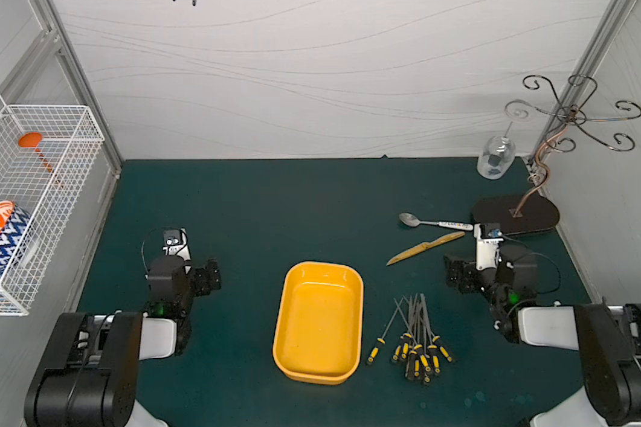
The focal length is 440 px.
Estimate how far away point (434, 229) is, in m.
1.10
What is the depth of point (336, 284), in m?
0.97
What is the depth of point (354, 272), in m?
0.94
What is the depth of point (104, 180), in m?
1.22
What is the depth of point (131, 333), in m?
0.50
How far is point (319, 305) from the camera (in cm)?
94.6
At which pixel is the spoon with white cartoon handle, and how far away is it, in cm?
(404, 218), 109.5 cm
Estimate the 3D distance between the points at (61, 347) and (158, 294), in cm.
24.6
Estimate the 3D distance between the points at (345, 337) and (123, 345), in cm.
52.2
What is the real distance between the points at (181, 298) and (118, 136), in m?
0.63
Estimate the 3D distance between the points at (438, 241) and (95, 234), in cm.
86.8
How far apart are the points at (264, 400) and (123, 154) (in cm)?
78.9
